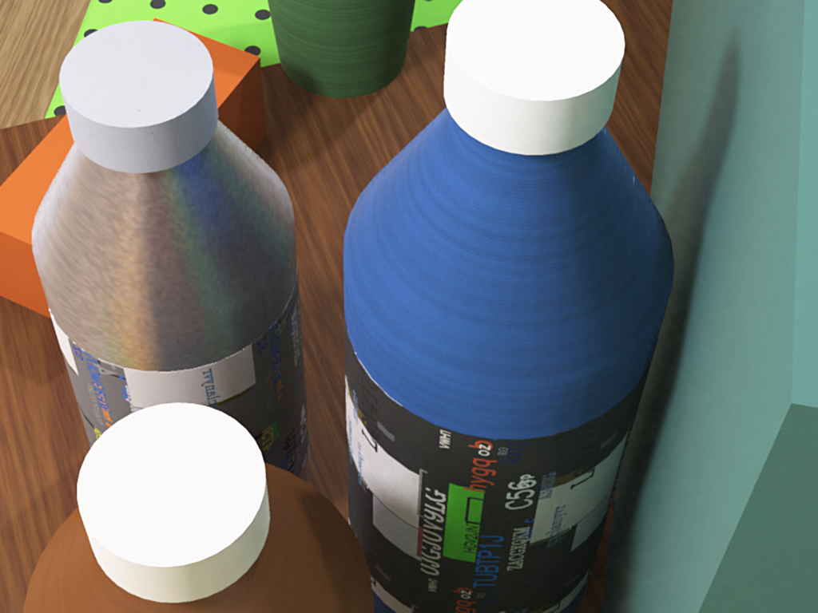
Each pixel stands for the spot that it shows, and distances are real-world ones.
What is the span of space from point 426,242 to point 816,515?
0.342ft

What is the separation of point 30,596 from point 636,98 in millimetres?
305

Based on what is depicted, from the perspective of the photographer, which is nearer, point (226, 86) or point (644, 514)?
point (644, 514)

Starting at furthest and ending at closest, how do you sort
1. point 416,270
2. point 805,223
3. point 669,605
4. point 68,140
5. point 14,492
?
1. point 68,140
2. point 14,492
3. point 416,270
4. point 669,605
5. point 805,223

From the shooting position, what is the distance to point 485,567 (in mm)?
325

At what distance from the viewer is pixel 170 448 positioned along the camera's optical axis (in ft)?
0.756

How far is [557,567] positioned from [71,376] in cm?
12.4

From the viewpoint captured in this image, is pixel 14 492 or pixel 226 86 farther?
pixel 226 86

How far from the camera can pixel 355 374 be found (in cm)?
29.8

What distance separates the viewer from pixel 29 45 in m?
1.589

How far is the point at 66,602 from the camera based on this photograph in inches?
9.70

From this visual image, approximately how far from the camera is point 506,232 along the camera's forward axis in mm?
252

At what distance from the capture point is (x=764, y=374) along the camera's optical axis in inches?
7.02

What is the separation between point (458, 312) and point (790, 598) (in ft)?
0.292

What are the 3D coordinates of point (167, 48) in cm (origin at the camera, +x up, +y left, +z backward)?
(5.2, 4.8, -28.3)

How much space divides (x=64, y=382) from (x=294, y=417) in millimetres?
94

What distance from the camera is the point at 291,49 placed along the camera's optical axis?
0.480m

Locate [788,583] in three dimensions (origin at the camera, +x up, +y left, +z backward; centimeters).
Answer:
(-3.7, -5.1, -19.0)

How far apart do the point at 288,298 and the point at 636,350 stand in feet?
0.290

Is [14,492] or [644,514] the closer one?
[644,514]

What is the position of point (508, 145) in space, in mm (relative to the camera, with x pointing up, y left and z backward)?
(27, -17, -239)

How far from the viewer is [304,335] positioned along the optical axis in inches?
16.96

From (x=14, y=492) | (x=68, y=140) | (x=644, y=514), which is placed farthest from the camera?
(x=68, y=140)
